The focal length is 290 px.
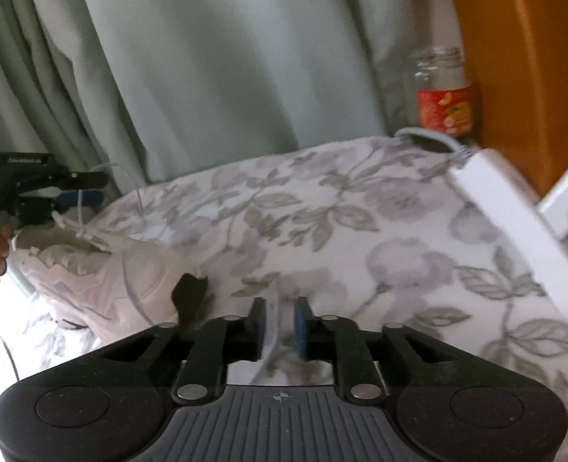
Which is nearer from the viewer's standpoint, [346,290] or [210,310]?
[346,290]

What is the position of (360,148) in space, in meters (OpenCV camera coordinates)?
(0.089, -0.095, 0.324)

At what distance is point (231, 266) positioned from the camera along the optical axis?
24.2cm

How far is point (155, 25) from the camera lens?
0.905 ft

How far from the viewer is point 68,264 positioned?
18.1 cm

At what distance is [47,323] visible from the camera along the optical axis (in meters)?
0.269

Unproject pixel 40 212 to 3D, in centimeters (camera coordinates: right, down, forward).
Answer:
(-24.3, -2.0, 21.8)

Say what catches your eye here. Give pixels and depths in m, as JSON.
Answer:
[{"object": "floral blanket", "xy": [323, 221], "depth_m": 0.250}]

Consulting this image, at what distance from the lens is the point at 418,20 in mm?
236

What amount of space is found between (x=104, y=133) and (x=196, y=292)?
37.8cm

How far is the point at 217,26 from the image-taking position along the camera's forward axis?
28.7cm

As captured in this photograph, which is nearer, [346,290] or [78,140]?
[346,290]

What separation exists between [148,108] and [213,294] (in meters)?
0.306

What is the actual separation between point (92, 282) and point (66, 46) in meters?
0.399

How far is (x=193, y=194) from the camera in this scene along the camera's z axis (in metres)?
0.392

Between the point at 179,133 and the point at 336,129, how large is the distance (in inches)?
8.78

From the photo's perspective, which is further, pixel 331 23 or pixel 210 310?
pixel 331 23

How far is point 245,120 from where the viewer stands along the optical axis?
14.86 inches
